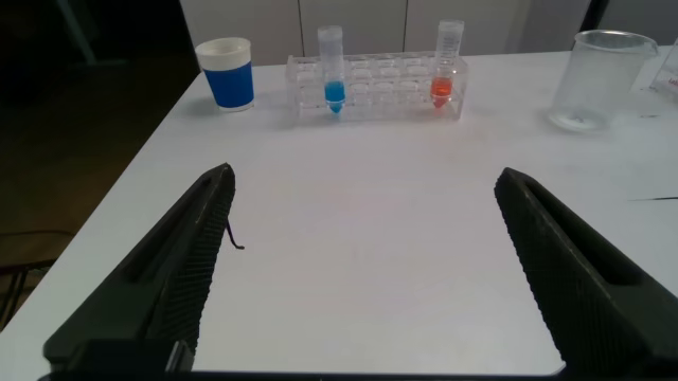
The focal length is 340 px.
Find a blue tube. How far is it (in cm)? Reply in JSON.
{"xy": [333, 73], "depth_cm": 45.5}
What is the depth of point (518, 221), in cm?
10.1
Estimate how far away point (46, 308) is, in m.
0.28
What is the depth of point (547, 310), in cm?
8.6
